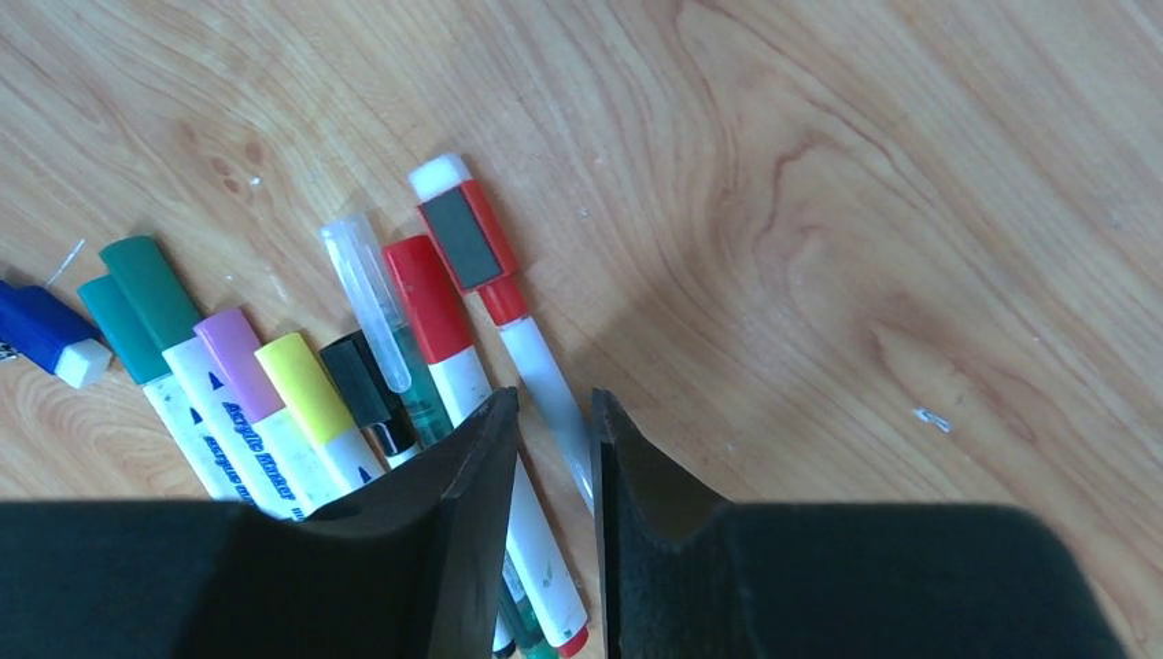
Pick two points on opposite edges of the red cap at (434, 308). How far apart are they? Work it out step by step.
Real size ≈ 3.0 cm
Opposite edges: (405, 239), (454, 354)
Apparent size = sqrt((454 - 405)^2 + (354 - 239)^2) = 125 px
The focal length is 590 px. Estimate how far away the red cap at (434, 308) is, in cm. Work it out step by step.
Distance = focal length * real size / apparent size = 590 * 3.0 / 125 = 14.2 cm
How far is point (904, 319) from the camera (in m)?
0.134
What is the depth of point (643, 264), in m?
0.140
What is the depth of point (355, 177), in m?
0.146
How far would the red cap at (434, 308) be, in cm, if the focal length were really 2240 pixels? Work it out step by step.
Distance = focal length * real size / apparent size = 2240 * 3.0 / 125 = 53.8 cm
